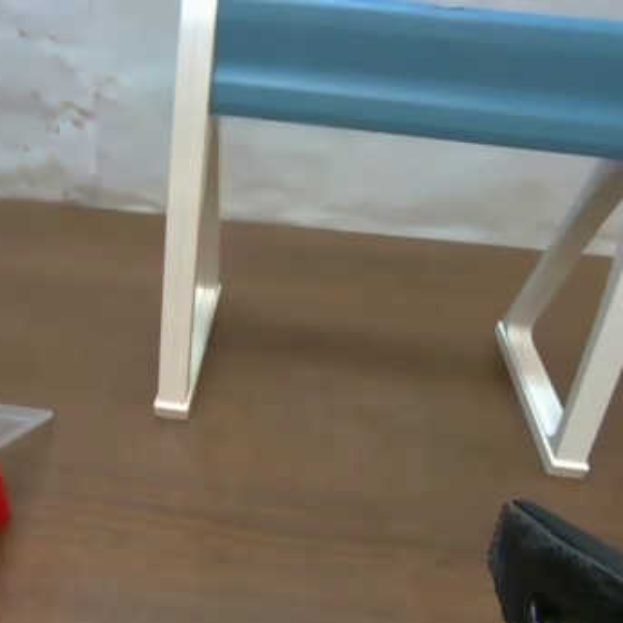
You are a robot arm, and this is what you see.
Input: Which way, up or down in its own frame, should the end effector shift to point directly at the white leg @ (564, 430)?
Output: down
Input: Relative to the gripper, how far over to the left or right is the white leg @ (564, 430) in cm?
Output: 23 to the right
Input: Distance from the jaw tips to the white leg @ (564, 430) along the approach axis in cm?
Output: 26
